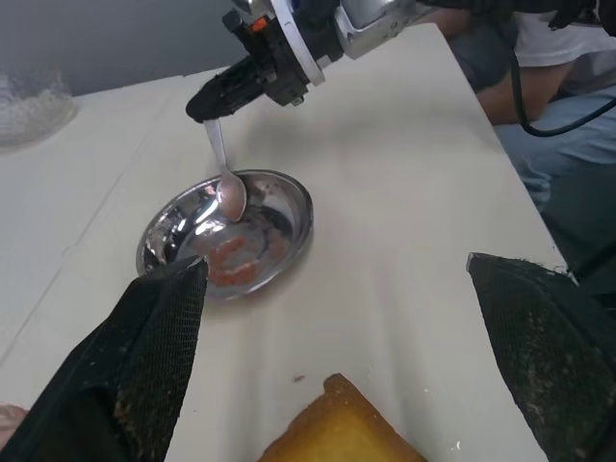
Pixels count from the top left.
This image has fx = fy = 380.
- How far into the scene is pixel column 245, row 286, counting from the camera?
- 257 millimetres
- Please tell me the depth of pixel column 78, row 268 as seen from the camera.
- 335 millimetres
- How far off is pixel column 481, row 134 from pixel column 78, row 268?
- 382 millimetres
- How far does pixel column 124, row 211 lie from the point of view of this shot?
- 383 millimetres
